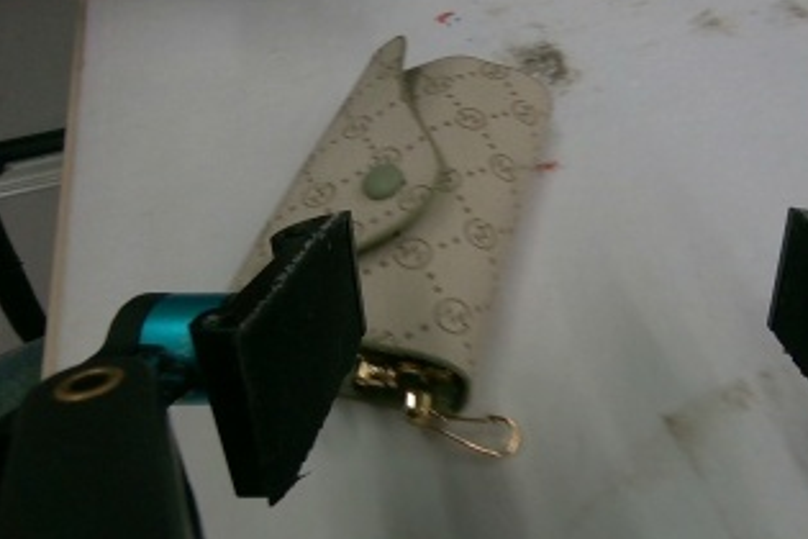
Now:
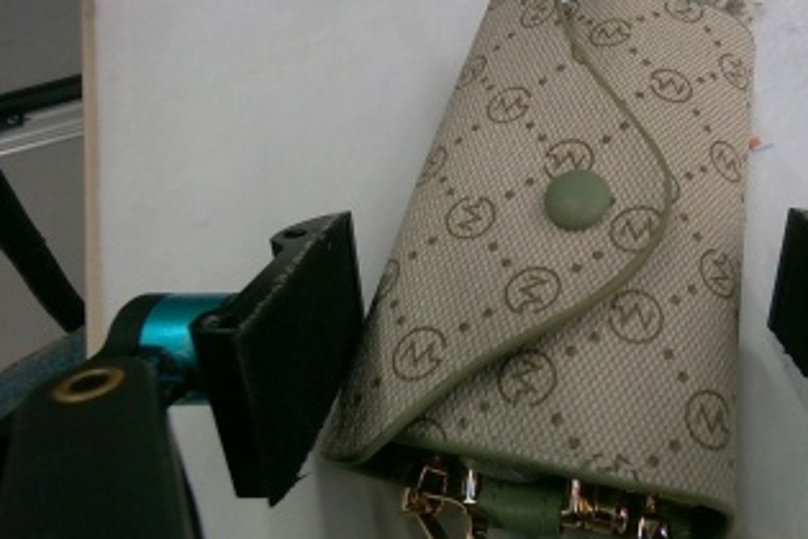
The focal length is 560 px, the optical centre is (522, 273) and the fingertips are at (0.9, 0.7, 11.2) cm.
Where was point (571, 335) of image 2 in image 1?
[367, 262]
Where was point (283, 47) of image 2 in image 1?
[226, 93]
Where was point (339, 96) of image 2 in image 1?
[263, 129]
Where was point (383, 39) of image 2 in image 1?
[301, 90]
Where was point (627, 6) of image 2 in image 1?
[453, 68]
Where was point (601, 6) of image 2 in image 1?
[438, 68]
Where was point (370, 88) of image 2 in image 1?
[287, 124]
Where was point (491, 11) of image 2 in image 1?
[365, 70]
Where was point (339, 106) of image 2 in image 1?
[262, 136]
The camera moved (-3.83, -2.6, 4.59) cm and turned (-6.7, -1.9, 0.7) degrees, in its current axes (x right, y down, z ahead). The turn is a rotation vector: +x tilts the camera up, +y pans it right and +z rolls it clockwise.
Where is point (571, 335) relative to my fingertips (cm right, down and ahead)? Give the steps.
In image 1: (367, 262)
Lens distortion: small
Corrected for the turn = (367, 262) rotated by (6.7, 1.9, -0.7) degrees = (385, 198)
Disparity in x = 385 - 571 = -186 px
Pixels from centre = 385 - 522 = -137 px
Depth = (focal length * move right - pixels from centre * move ahead) / disparity = (560 * (-3.83) - (-137) * 4.59) / (-186) = (-2144.8 - (-628.83)) / (-186) = -1515.97 / (-186) = 8.2 cm
Right of the camera = (x - centre x) * depth / focal length = (571 - 522) * 8.2 / 560 = 0.7 cm
Down from the camera = (y - centre y) * depth / focal length = (335 - 273) * 8.2 / 560 = 0.9 cm
From the fingertips = (right, down, depth) - fingertips = (0.7, 0.9, 8.2) - (0.9, 0.7, 11.2) = (-0.2, 0.2, -3.0) cm
Between the fingers? maybe
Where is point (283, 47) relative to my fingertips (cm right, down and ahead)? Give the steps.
In image 1: (226, 93)
Lens distortion: small
Corrected for the turn = (226, 93) rotated by (6.7, 1.9, -0.7) degrees = (234, 25)
Disparity in x = 234 - 283 = -49 px
Pixels from centre = 234 - 522 = -288 px
Depth = (focal length * move right - pixels from centre * move ahead) / disparity = (560 * (-3.83) - (-288) * 4.59) / (-49) = (-2144.8 - (-1321.92)) / (-49) = -822.88 / (-49) = 16.8 cm
Right of the camera = (x - centre x) * depth / focal length = (283 - 522) * 16.8 / 560 = -7.2 cm
Down from the camera = (y - centre y) * depth / focal length = (47 - 273) * 16.8 / 560 = -6.8 cm
From the fingertips = (right, down, depth) - fingertips = (-7.2, -6.8, 16.8) - (0.9, 0.7, 11.2) = (-8.1, -7.5, 5.6) cm
Between the fingers? no
